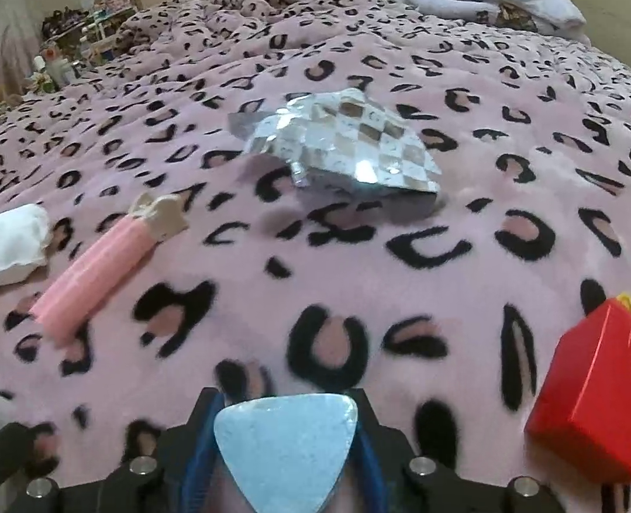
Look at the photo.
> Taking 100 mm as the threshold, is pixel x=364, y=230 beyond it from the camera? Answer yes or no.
Yes.
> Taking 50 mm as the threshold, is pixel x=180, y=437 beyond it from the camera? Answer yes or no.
Yes.
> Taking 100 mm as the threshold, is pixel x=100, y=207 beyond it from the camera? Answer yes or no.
Yes.
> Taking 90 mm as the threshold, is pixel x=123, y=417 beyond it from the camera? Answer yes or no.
Yes.
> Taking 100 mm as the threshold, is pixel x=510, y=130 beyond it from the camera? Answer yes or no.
Yes.
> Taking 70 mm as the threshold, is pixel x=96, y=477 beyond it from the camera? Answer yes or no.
Yes.
